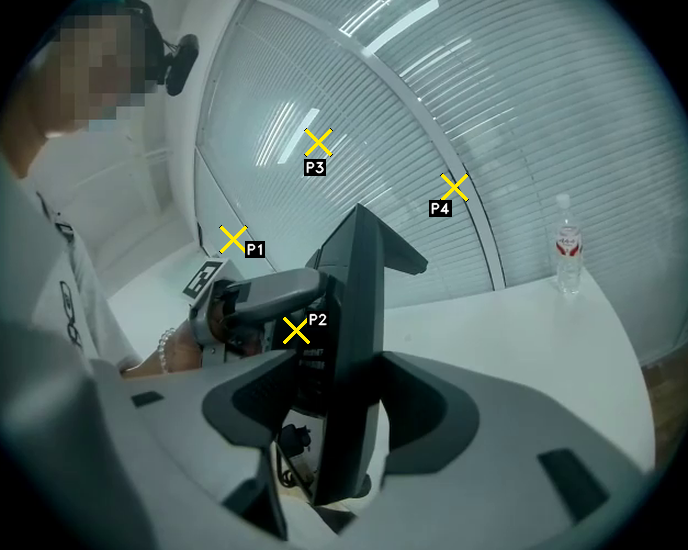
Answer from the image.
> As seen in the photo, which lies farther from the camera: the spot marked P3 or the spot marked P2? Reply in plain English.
The farther one is the spot marked P3.
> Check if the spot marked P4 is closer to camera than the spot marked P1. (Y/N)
Y
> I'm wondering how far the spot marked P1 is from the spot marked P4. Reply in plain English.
Approximately 150.5 centimeters.
